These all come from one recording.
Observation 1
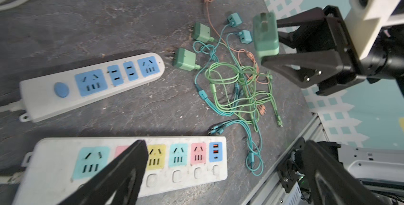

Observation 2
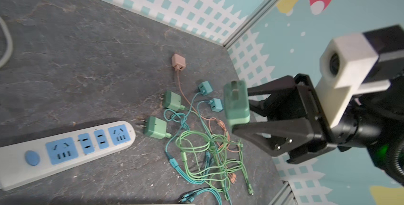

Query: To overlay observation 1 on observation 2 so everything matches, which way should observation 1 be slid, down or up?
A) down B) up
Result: A)
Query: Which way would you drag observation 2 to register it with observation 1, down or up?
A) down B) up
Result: B)
